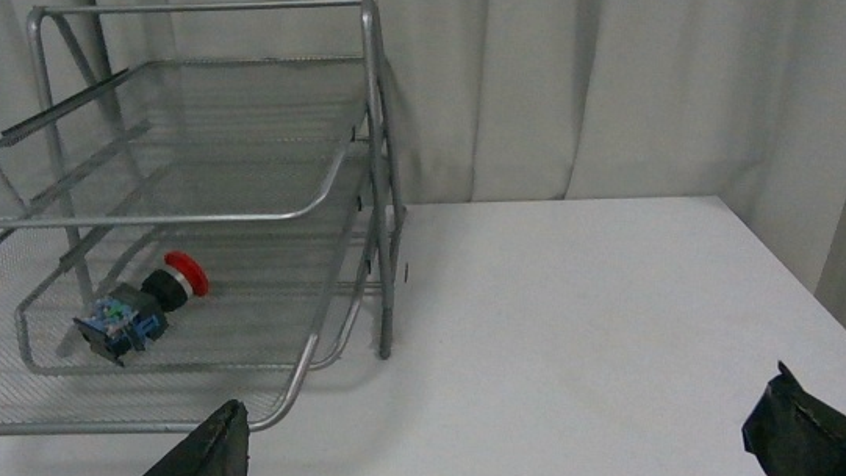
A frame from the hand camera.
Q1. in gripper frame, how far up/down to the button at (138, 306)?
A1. 15.6 centimeters down

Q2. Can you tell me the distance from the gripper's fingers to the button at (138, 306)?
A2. 36.0 centimeters

